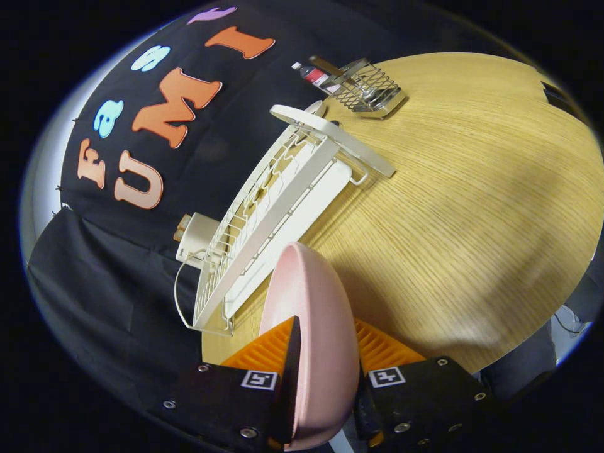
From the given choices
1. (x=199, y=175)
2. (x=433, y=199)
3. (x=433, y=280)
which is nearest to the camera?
(x=433, y=280)

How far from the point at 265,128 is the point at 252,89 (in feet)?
0.630

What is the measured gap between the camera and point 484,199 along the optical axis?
0.099 meters

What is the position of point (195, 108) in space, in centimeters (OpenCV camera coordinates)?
(-40.3, -50.3, 56.2)

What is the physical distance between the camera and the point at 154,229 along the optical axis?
83.5 centimetres

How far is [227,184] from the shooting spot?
2.604 ft

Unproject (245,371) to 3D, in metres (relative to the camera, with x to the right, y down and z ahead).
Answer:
(-0.024, 0.066, 0.060)

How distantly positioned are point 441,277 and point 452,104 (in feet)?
0.743

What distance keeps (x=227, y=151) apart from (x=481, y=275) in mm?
823

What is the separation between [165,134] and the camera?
59.5cm

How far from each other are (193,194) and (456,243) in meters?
0.905

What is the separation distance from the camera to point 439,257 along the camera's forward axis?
0.381 feet

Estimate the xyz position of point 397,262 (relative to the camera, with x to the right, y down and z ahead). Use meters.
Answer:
(0.073, 0.031, 0.144)

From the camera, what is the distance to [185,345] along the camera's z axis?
68.9 centimetres

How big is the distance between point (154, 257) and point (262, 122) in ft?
2.835

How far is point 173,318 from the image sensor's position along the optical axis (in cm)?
73.1

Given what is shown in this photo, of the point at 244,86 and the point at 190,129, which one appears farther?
the point at 190,129

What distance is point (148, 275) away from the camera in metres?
0.769

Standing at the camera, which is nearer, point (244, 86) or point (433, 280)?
point (433, 280)

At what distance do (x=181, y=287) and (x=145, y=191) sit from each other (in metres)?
0.549

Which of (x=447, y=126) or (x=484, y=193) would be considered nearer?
(x=484, y=193)

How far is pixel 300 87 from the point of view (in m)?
0.584

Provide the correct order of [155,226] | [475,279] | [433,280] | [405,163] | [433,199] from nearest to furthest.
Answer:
[475,279]
[433,280]
[433,199]
[405,163]
[155,226]
